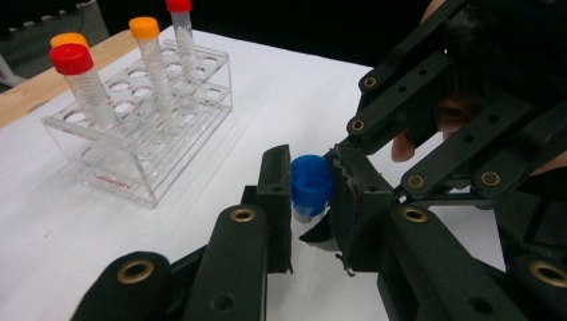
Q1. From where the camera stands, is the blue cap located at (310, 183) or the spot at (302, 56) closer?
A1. the blue cap located at (310, 183)

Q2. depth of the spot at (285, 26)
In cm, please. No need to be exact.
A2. about 92 cm

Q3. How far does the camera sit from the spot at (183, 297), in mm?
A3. about 63 mm

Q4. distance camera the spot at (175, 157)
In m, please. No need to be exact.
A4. about 0.29 m

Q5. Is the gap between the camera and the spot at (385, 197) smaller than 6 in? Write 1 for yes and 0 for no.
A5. 1

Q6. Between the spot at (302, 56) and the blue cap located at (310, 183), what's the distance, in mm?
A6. about 401 mm

